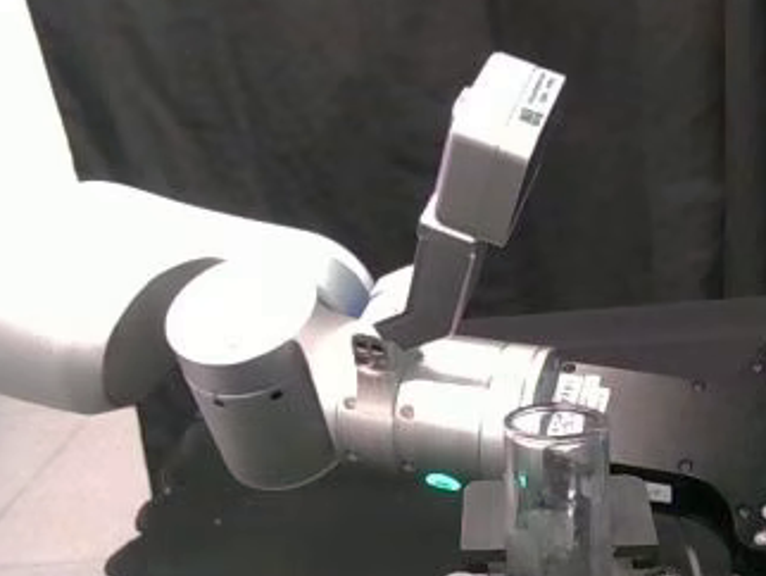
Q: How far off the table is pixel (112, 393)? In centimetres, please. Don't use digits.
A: Thirteen centimetres.
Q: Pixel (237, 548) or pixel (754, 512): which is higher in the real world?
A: Pixel (754, 512).
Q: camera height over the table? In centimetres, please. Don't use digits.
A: Thirty-one centimetres.
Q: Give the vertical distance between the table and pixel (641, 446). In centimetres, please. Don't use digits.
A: Twelve centimetres.
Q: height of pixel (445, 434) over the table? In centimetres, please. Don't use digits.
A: Thirteen centimetres.
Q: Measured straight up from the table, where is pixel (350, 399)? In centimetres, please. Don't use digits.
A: Fourteen centimetres.
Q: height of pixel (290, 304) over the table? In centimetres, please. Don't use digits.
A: Seventeen centimetres.
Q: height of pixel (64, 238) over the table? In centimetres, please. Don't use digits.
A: Nineteen centimetres.
